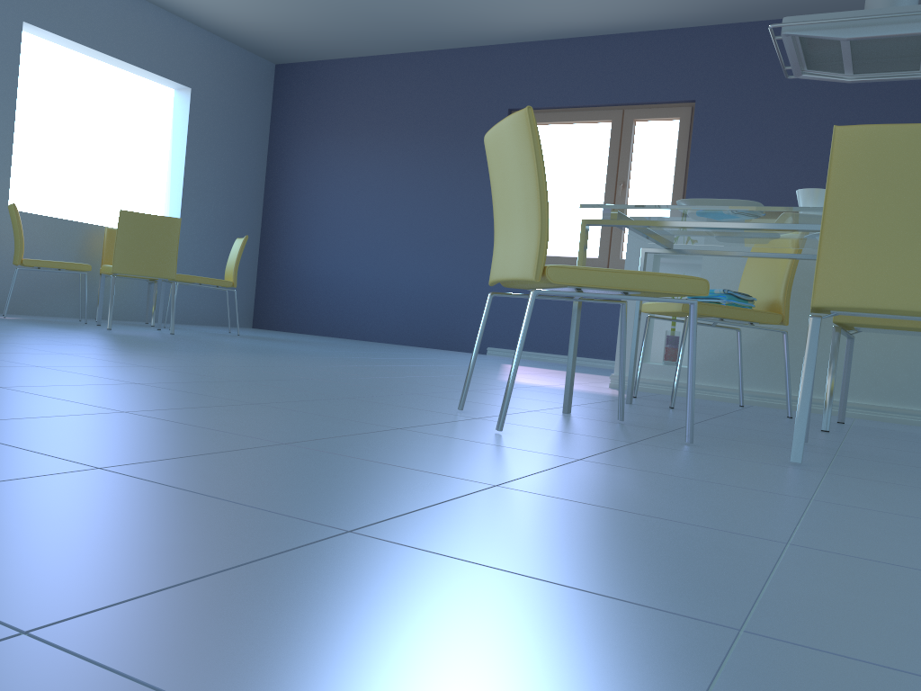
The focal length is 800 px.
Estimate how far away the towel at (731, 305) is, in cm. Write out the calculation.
Opposite edges: (710, 303), (753, 307)
Real size ≈ 16.4 cm
Apparent size = √((753 − 710)² + (307 − 303)²) = 43 px
Depth = focal length × real size / apparent size = 800 × 16.4 / 43 = 305.1 cm
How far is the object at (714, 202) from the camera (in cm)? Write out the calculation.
Opposite edges: (676, 201), (761, 203)
Real size ≈ 23.4 cm
Apparent size = √((761 − 676)² + (203 − 201)²) = 85 px
Depth = focal length × real size / apparent size = 800 × 23.4 / 85 = 220.2 cm
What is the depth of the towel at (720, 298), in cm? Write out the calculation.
Opposite edges: (693, 297), (754, 304)
Real size ≈ 22.7 cm
Apparent size = √((754 − 693)² + (304 − 297)²) = 61 px
Depth = focal length × real size / apparent size = 800 × 22.7 / 61 = 297.7 cm
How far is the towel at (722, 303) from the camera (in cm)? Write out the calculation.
Opposite edges: (696, 300), (754, 305)
Real size ≈ 21.5 cm
Apparent size = √((754 − 696)² + (305 − 300)²) = 58 px
Depth = focal length × real size / apparent size = 800 × 21.5 / 58 = 296.6 cm
